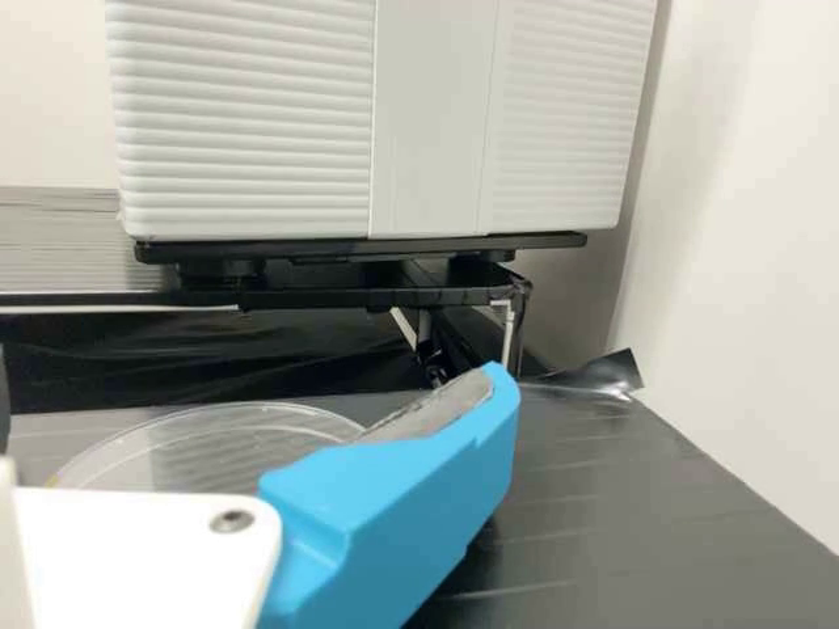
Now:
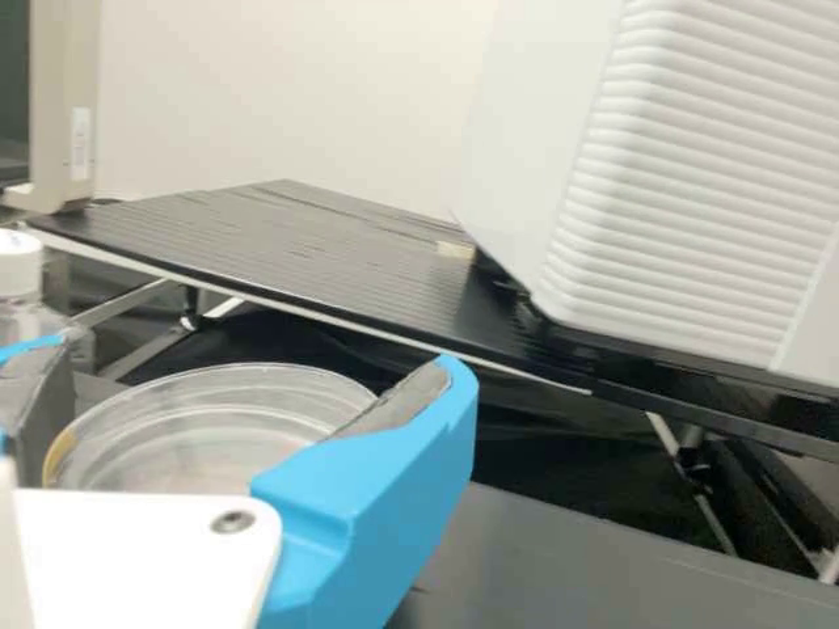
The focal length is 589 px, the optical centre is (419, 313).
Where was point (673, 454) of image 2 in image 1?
[415, 350]
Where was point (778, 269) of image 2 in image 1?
[334, 137]
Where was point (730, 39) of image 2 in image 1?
out of view
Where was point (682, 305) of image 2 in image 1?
[258, 193]
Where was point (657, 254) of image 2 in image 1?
[210, 146]
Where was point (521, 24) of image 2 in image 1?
out of view
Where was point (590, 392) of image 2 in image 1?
[237, 306]
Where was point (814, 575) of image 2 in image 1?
hidden
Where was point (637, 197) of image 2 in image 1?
[162, 89]
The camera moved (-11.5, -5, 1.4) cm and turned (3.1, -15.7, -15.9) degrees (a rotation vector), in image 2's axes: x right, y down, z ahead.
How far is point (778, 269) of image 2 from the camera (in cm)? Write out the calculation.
In image 1: (334, 137)
Lens distortion: small
Corrected for the turn = (334, 137) rotated by (-3.1, 15.7, 15.9) degrees = (541, 176)
Disparity in x = 541 - 778 = -237 px
Pixels from centre = 541 - 419 = 122 px
Depth = (focal length * move right - pixels from centre * move ahead) / disparity = (589 * (-11.5) - 122 * 1.4) / (-237) = (-6773.5 - 170.8) / (-237) = -6944.3 / (-237) = 29.3 cm
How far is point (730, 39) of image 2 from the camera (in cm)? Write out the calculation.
In image 1: out of view, so can't triangulate
Depth: about 26.4 cm
